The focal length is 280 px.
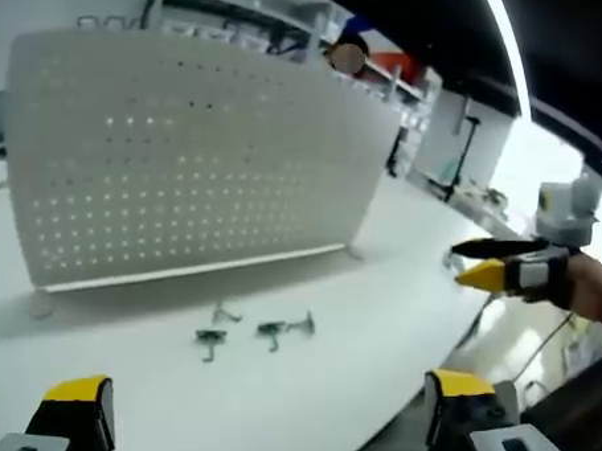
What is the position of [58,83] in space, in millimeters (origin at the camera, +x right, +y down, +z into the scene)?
(-260, -169, 196)

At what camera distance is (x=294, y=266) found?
583 millimetres

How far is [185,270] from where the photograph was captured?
45.7 cm

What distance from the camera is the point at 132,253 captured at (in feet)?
1.22

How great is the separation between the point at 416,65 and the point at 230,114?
4.97 m

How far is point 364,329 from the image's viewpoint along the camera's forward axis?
47.3 centimetres

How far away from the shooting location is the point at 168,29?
1524 mm

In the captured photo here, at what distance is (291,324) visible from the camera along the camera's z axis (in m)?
0.43

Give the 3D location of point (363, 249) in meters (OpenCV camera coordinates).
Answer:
(0.171, 0.063, 0.759)

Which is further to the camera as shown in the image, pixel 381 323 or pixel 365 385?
pixel 381 323

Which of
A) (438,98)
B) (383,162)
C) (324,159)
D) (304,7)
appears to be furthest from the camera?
(438,98)

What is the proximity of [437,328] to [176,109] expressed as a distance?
0.63 meters

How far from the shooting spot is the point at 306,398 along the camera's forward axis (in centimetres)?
31.6

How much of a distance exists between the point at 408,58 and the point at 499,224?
2978 mm

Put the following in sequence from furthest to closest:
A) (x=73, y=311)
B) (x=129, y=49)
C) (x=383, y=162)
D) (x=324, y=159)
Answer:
(x=383, y=162)
(x=324, y=159)
(x=73, y=311)
(x=129, y=49)

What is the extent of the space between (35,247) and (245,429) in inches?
14.51

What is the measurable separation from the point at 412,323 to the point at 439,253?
50.7 centimetres

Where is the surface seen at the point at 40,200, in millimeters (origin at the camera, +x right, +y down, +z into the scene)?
(-324, -41, 240)

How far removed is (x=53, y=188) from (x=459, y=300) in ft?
2.97

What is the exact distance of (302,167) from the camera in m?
0.50

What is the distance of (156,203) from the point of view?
360mm

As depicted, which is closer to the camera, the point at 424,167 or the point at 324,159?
the point at 324,159

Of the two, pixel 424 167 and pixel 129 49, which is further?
pixel 424 167
